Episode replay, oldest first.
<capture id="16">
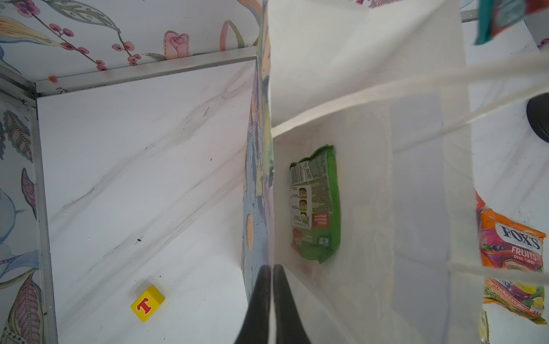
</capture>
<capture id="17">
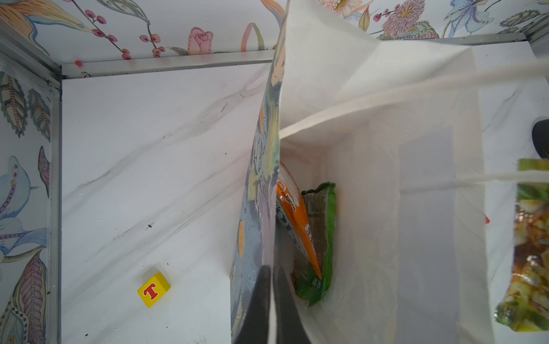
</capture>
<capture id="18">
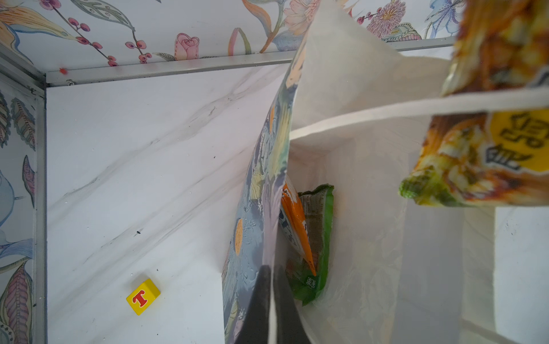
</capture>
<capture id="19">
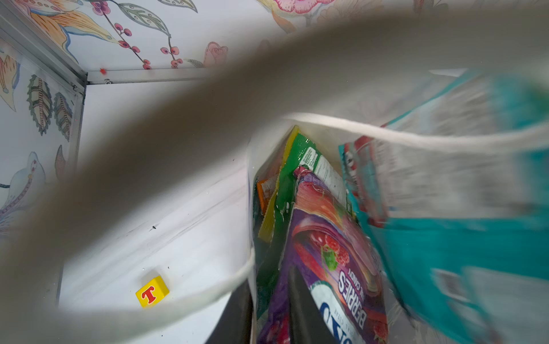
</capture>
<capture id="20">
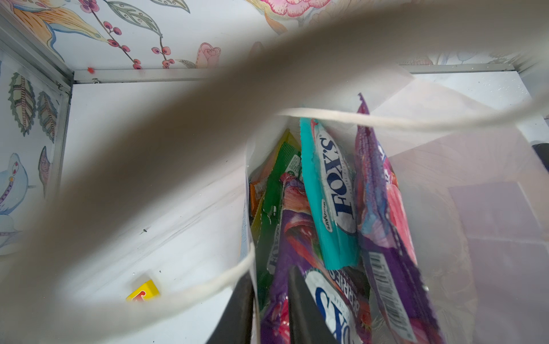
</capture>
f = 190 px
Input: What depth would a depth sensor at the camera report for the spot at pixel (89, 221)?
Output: 29.5 centimeters
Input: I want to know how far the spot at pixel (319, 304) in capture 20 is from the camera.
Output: 11.2 centimeters
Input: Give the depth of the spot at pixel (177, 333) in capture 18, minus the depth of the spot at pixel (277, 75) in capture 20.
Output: -13.9 centimeters
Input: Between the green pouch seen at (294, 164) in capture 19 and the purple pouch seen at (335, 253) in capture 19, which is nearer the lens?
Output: the purple pouch
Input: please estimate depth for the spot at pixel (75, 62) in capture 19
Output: 36.7 centimeters
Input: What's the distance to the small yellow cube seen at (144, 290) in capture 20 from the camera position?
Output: 26.6 centimeters
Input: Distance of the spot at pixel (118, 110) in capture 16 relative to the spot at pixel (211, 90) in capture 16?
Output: 16.3 centimeters
